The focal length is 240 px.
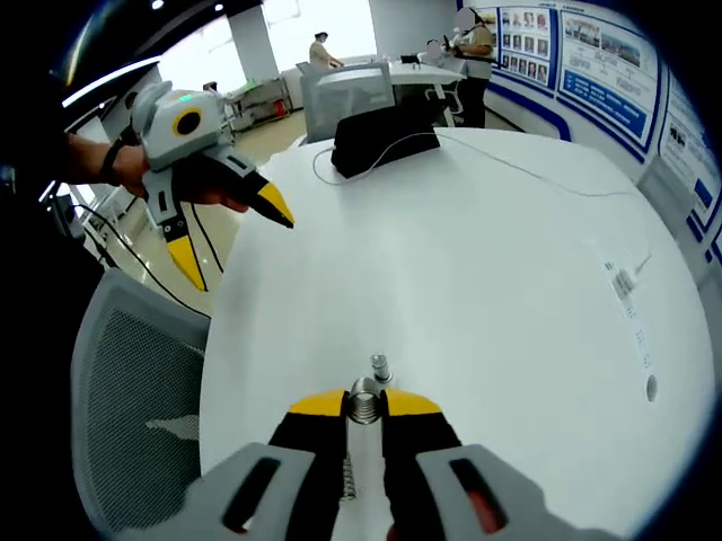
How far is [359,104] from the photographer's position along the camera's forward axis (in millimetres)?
935

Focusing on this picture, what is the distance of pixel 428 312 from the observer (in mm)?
237

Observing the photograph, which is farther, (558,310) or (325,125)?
(325,125)

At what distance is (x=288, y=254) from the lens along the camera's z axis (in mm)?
310

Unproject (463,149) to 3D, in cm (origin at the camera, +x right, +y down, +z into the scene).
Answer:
(21.1, -28.0, 42.7)

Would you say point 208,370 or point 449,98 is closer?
point 208,370

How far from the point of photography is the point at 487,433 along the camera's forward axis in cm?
15.9

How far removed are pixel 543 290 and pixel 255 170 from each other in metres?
0.343

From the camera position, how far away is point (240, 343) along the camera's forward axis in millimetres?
242

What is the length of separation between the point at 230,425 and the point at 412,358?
205 millimetres

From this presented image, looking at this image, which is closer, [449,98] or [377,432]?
[377,432]

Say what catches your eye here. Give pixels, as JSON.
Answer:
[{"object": "grey mesh chair", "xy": [135, 371]}]

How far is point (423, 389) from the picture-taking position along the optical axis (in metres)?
0.195

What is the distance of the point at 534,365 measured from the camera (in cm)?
18.4

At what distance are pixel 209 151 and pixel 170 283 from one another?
189.7 centimetres

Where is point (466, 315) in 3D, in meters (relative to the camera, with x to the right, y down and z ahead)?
(0.105, 0.037, 0.229)

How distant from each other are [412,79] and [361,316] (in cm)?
185.7

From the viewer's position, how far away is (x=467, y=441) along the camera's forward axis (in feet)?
0.523
